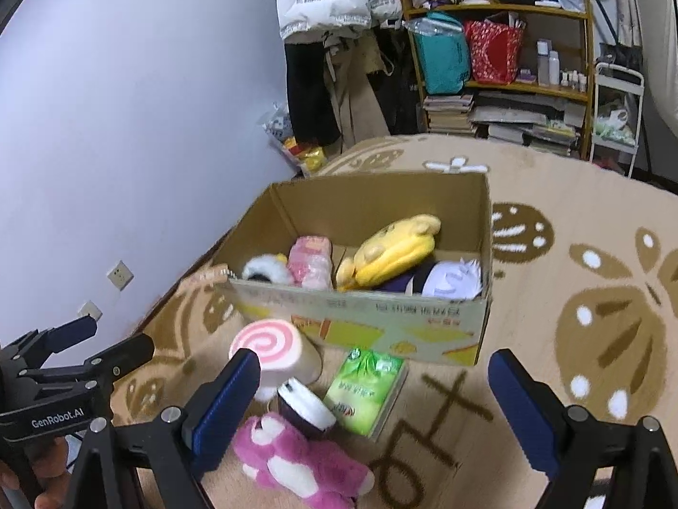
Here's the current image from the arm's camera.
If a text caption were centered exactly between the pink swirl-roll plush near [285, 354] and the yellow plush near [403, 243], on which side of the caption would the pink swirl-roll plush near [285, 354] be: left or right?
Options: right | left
left
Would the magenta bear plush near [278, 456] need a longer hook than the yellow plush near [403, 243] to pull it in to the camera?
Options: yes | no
no
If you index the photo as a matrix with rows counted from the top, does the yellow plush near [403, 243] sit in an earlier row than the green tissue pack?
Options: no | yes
yes
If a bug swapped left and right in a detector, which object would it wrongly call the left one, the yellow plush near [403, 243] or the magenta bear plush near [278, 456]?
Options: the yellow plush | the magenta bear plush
the yellow plush
